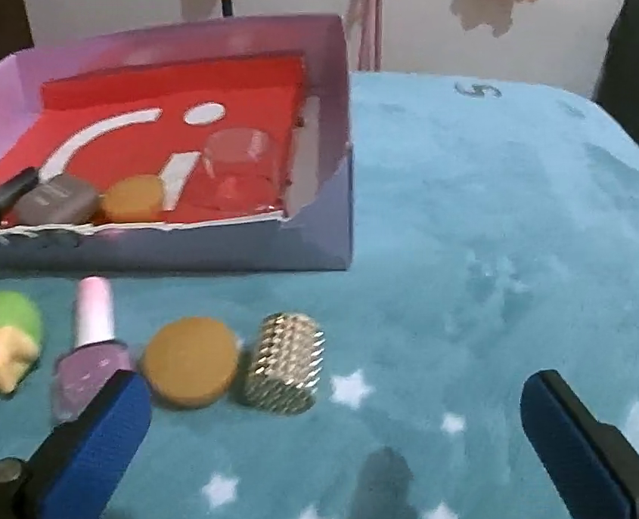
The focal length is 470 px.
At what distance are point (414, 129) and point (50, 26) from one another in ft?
4.526

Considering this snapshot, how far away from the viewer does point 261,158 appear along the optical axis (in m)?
0.292

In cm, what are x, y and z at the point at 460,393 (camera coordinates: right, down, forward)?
(5.5, 5.3, 17.0)

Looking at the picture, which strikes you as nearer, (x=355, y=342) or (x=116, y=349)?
(x=116, y=349)

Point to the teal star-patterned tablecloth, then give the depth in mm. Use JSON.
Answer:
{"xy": [522, 248], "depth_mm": 230}

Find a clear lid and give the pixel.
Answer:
(242, 158)

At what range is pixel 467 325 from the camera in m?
0.195

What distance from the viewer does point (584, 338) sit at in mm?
184

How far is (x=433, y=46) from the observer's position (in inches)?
47.31

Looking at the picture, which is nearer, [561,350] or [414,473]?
[414,473]

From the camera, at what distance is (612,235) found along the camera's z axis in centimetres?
23.4

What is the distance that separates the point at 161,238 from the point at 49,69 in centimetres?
29.3

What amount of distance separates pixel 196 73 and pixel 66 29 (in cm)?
118.4

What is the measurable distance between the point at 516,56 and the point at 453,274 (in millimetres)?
1271

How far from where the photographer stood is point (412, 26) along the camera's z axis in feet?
3.815

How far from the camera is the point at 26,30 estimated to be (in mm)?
1116

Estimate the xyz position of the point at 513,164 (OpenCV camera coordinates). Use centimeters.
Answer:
(13.1, -6.4, 29.0)

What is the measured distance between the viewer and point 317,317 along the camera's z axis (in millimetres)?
202

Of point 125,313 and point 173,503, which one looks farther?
point 125,313
